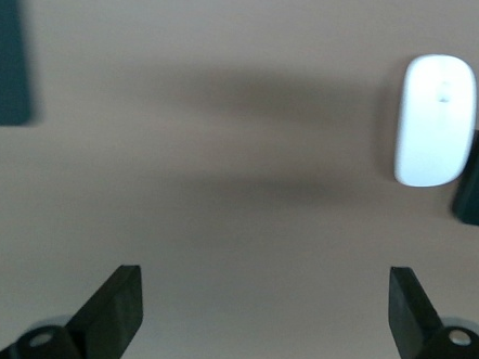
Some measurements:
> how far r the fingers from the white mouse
22.7 cm
